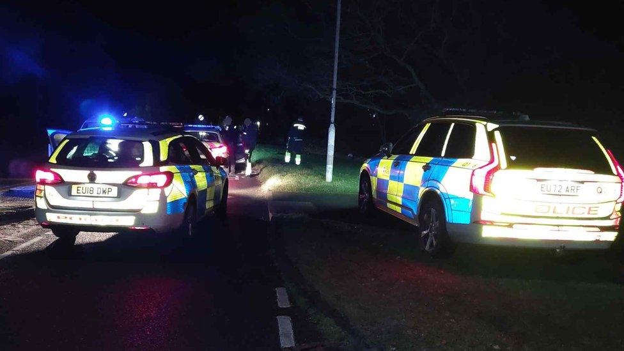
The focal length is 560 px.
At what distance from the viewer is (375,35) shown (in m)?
18.0

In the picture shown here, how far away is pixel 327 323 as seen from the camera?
4.89m

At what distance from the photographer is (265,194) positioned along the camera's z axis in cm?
1370

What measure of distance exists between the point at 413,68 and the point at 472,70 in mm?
1944

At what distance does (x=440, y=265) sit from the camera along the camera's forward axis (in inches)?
262

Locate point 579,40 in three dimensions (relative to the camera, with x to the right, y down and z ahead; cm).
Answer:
(797, -402, 1675)

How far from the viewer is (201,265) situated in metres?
6.77

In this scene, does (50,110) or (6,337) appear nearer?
(6,337)

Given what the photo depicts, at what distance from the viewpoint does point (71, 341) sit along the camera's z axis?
436 centimetres

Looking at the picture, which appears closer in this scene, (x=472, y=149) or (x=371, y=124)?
(x=472, y=149)

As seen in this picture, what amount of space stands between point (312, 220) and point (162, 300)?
4.54 meters

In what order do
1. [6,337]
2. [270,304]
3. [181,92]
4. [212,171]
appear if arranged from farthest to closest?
[181,92] > [212,171] > [270,304] > [6,337]

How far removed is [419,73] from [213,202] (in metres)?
12.6

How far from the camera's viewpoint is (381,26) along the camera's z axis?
1806 centimetres

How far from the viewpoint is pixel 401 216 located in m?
8.09

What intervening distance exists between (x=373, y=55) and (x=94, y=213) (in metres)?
13.6

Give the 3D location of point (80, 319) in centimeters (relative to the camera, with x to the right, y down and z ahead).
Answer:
(-199, 124, 483)

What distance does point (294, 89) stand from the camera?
21625mm

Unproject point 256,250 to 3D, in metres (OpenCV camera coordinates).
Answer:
(-0.76, 1.02, 7.63)

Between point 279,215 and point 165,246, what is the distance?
2.79 metres

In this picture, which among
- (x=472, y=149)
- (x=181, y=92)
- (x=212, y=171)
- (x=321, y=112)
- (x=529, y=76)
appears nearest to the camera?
(x=472, y=149)

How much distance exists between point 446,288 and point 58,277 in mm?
4097

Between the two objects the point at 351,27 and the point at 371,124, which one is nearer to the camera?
the point at 351,27
